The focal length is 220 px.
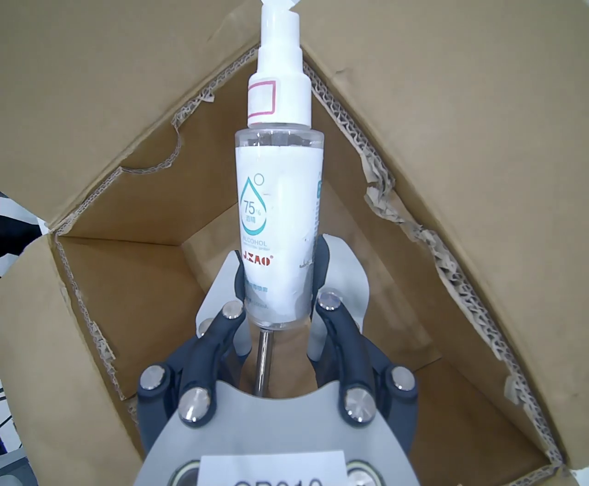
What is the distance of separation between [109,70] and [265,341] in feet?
0.926

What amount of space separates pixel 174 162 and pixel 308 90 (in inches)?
5.54

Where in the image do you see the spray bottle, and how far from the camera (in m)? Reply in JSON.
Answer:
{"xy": [278, 202], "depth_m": 0.088}

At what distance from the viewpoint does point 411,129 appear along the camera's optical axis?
0.104 m

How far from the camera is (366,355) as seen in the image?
67mm

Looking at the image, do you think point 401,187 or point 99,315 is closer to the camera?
point 401,187

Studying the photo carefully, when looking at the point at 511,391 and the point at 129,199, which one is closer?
the point at 511,391

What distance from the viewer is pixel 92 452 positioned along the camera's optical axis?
15.1 centimetres

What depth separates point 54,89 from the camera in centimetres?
12.8

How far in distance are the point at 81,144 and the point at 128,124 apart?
3.7 centimetres

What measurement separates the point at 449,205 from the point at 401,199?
23 mm

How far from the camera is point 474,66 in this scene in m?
0.092

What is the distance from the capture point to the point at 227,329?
0.284ft

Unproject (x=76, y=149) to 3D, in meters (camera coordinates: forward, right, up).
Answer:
(0.149, -0.148, 0.072)

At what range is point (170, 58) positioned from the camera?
131 mm

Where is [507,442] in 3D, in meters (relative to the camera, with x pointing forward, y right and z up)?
(0.127, 0.140, -0.119)

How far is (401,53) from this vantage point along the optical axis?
102mm

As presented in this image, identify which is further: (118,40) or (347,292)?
(118,40)

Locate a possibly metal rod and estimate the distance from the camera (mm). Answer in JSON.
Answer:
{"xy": [263, 364], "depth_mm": 276}
